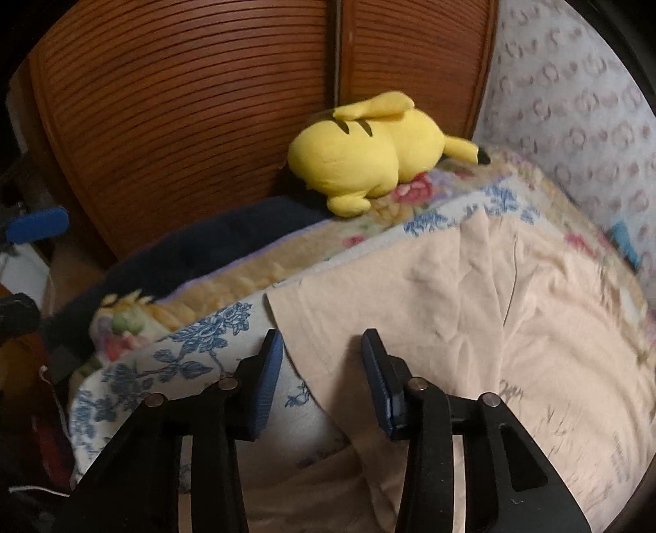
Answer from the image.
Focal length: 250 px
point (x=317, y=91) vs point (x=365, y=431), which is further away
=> Point (x=317, y=91).
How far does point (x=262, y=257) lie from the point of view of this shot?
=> Around 47.3cm.
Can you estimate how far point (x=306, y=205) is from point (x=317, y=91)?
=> Around 30.9cm.
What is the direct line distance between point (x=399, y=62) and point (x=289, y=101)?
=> Around 34.1cm.
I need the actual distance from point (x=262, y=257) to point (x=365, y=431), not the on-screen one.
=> Around 41.2cm.
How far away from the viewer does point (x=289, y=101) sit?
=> Around 51.1cm.
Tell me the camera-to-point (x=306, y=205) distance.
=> Around 56.3cm.
